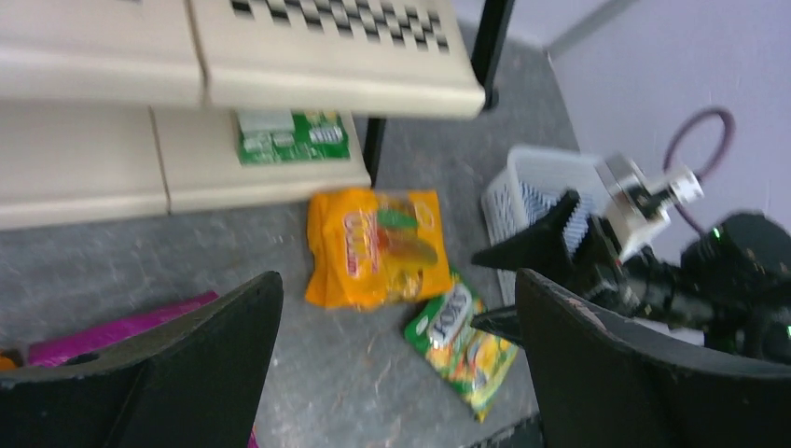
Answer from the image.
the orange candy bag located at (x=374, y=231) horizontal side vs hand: left
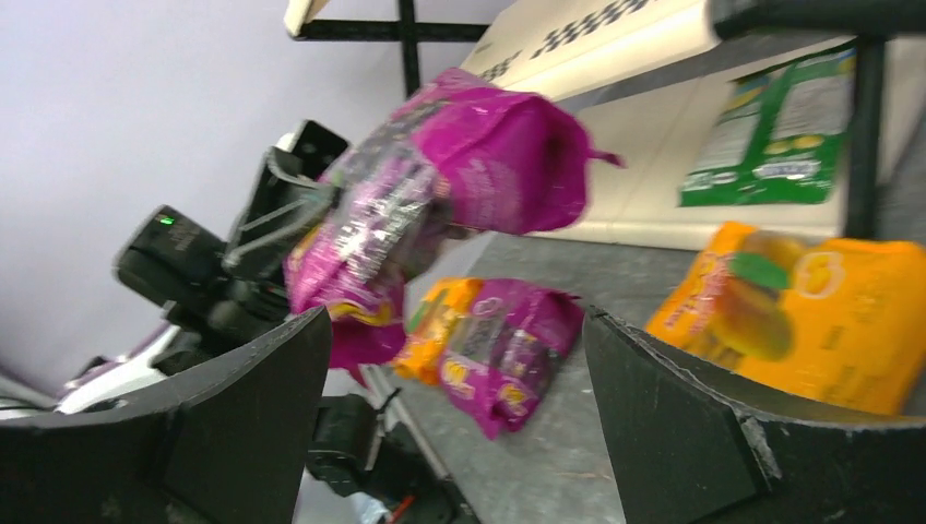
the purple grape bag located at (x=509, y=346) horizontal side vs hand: right
